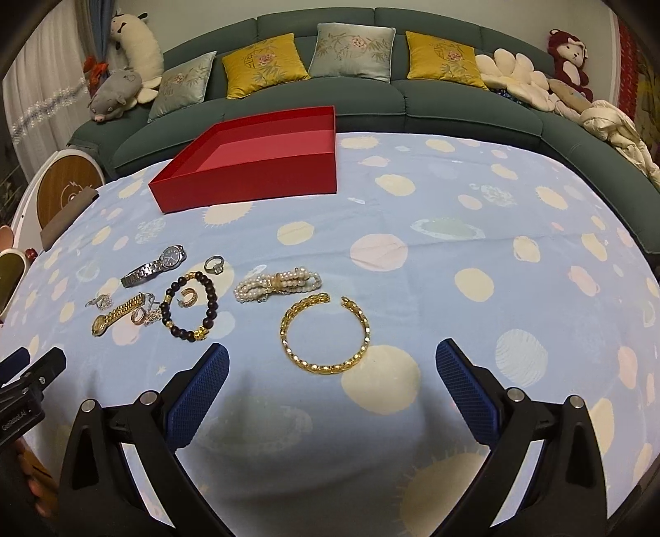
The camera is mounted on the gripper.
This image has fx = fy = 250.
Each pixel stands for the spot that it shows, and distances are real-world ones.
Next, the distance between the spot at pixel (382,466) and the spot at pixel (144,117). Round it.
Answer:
It comes to 176cm.
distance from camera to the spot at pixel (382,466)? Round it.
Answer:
About 10cm.
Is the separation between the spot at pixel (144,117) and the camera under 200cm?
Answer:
Yes.
